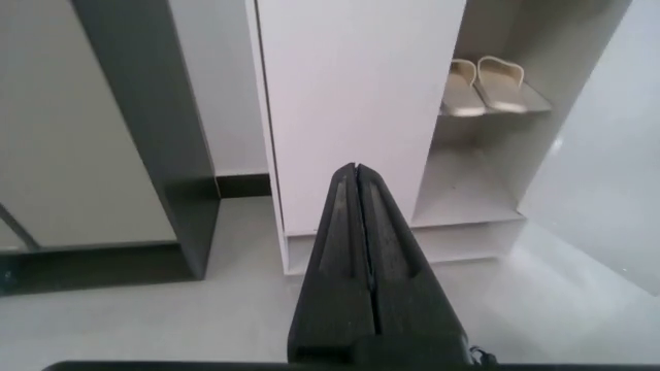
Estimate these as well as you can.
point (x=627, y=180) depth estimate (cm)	47
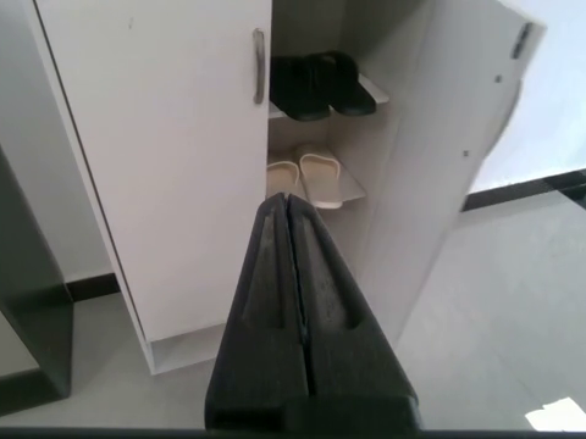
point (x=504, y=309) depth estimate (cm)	101
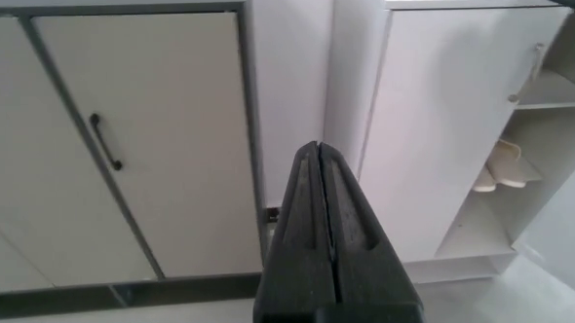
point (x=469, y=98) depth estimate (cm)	46
